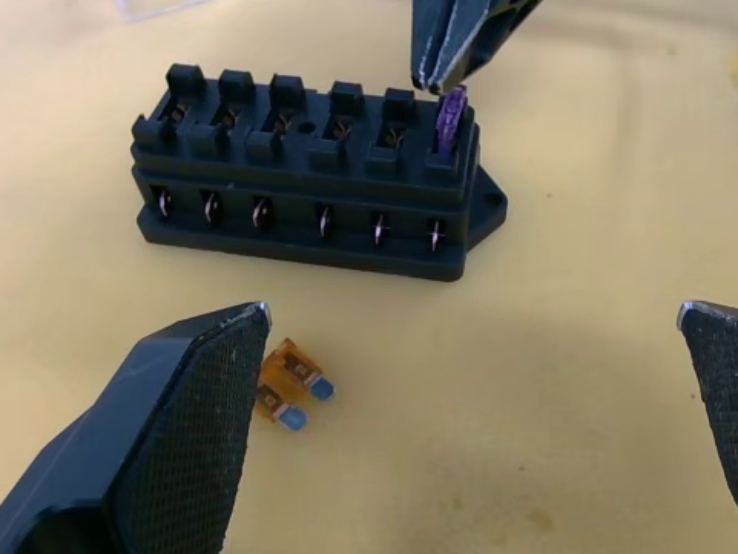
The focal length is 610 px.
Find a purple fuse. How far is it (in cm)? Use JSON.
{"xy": [453, 120], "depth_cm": 15.5}
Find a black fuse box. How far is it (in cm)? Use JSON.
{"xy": [313, 184], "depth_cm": 16.0}
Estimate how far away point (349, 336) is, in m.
0.160
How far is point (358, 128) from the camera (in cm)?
16.6
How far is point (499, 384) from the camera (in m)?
0.149
